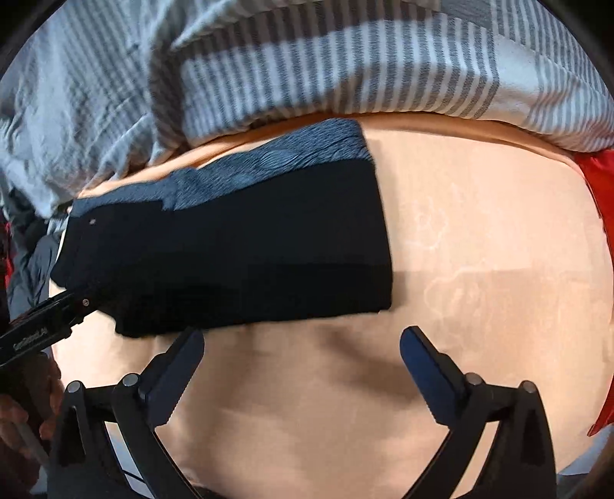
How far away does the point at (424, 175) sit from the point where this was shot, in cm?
It's roughly 19.2 centimetres from the lens.
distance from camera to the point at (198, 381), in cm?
Close to 20.1 centimetres.
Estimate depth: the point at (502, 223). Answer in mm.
Around 161 millimetres.
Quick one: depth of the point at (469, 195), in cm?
Looks like 17.6 centimetres.
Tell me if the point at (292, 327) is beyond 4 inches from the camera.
yes
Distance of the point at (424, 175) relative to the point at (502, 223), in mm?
Roughly 90 millimetres in a straight line.
